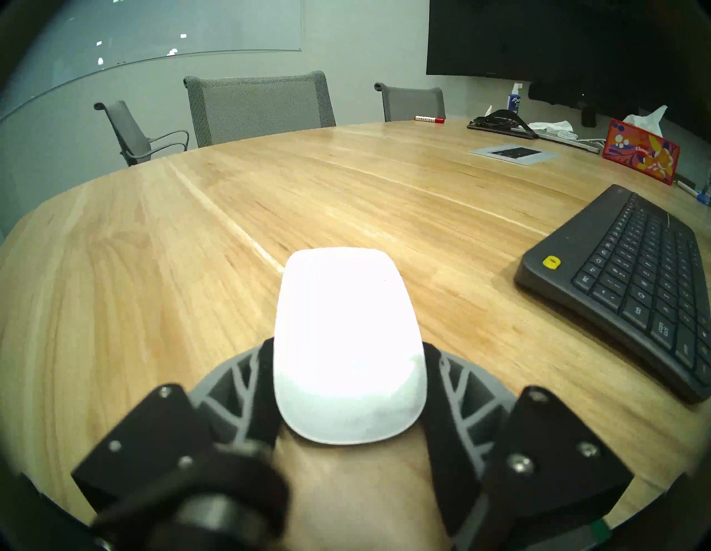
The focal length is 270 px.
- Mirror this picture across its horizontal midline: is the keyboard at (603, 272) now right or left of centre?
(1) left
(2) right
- 2
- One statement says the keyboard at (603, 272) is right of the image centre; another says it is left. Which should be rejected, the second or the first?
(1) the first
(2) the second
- 2
